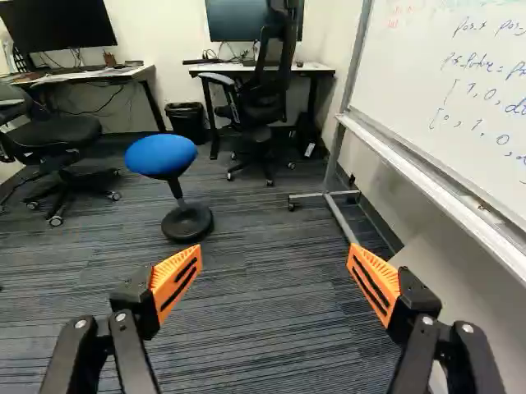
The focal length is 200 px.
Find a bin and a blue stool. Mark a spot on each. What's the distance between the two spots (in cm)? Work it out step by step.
Bin: at (186, 123), depth ≈ 207.7 cm
Blue stool: at (160, 155), depth ≈ 87.3 cm
Offset in the image plane ≈ 76.6 cm
Depth offset = 207.7 - 87.3 = 120.4 cm
Straight-line distance = √(offset in the image plane² + depth offset²) = √(76.6² + 120.4²) = 142.7 cm
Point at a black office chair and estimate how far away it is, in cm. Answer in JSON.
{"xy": [267, 78], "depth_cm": 127.0}
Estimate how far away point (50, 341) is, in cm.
80.9
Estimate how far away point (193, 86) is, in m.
2.073
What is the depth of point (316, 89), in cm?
216.0
